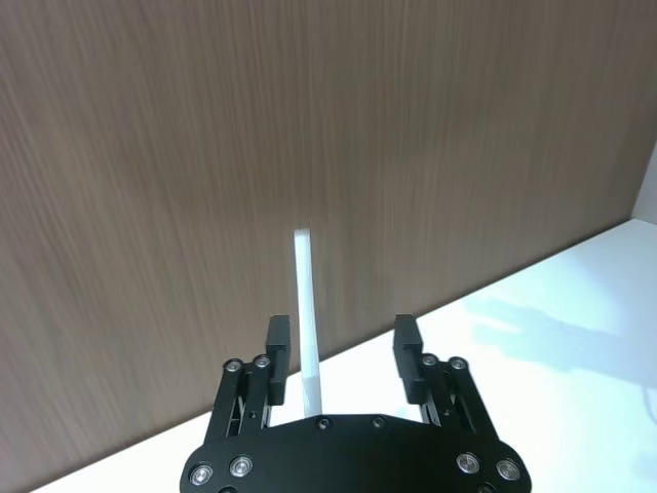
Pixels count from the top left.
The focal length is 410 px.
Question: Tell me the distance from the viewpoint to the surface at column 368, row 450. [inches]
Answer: 4.2 in.

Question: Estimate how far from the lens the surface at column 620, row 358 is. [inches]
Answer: 15.3 in.

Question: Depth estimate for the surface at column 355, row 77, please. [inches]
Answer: 11.7 in.

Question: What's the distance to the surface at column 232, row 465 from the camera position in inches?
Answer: 4.0 in.

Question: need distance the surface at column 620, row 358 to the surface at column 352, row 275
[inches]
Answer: 10.8 in.

